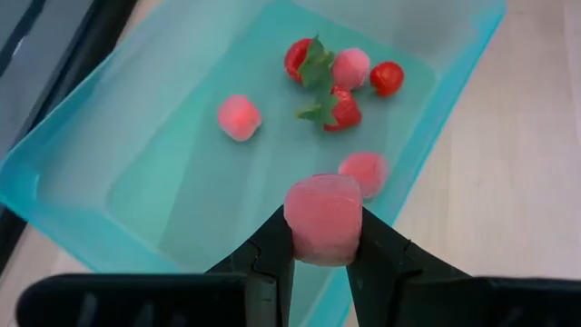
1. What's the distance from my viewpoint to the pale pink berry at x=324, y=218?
3.4 inches
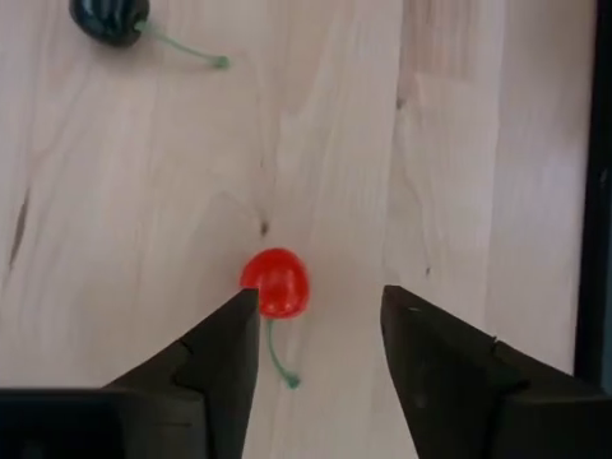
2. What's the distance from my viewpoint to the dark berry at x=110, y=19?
5.3 inches
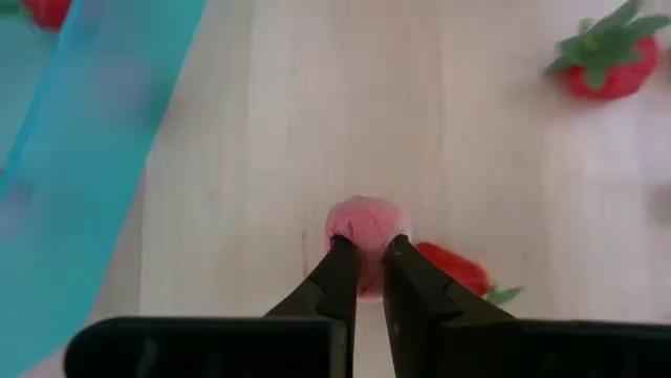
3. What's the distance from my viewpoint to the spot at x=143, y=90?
5.5 inches
